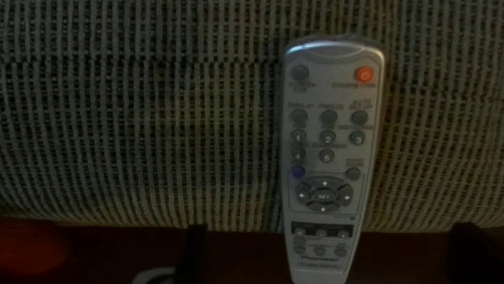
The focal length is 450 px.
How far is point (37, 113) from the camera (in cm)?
21.1
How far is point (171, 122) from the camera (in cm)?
22.0
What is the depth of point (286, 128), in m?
0.215
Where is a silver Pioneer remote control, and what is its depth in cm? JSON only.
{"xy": [334, 65], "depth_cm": 19.4}
